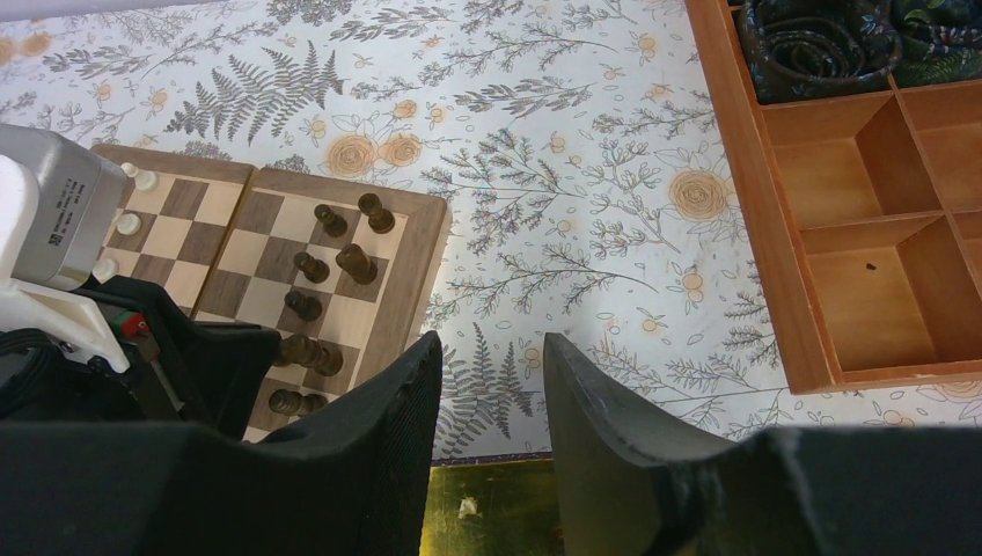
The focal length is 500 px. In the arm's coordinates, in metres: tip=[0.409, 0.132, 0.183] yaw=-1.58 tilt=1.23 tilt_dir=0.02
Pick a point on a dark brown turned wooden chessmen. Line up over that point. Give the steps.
Dark brown turned wooden chessmen: at (369, 203)
Spot straight below the gripper: (527, 411)
Error right in the picture ≈ -0.091 m
Error up in the picture ≈ 0.121 m
Picture right, in the arm's axes = (cos(yaw), sin(yaw)) = (cos(-1.58), sin(-1.58)) = (-0.009, -1.000)
Picture up, in the arm's axes = (-sin(yaw), cos(yaw)) = (1.000, -0.009)
Move = error right * picture right + error up * picture up = -0.091 * (-0.009, -1.000) + 0.121 * (1.000, -0.009) = (0.122, 0.090) m
Target = tip + move = (0.409, 0.132) + (0.122, 0.090) = (0.531, 0.222) m
Distance to move = sqrt(0.122^2 + 0.090^2) = 0.152 m
Lined up already (within 0.02 m)? 0.152 >= 0.02, so no
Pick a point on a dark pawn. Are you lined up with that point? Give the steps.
Dark pawn: at (315, 269)
Spot straight below the gripper: (527, 411)
Error right in the picture ≈ -0.130 m
Error up in the picture ≈ 0.086 m
Picture right, in the arm's axes = (cos(yaw), sin(yaw)) = (cos(-1.58), sin(-1.58)) = (-0.009, -1.000)
Picture up, in the arm's axes = (-sin(yaw), cos(yaw)) = (1.000, -0.009)
Move = error right * picture right + error up * picture up = -0.130 * (-0.009, -1.000) + 0.086 * (1.000, -0.009) = (0.087, 0.129) m
Target = tip + move = (0.409, 0.132) + (0.087, 0.129) = (0.496, 0.261) m
Distance to move = sqrt(0.087^2 + 0.129^2) = 0.156 m
Lined up (within 0.02 m)? 0.156 >= 0.02, so no
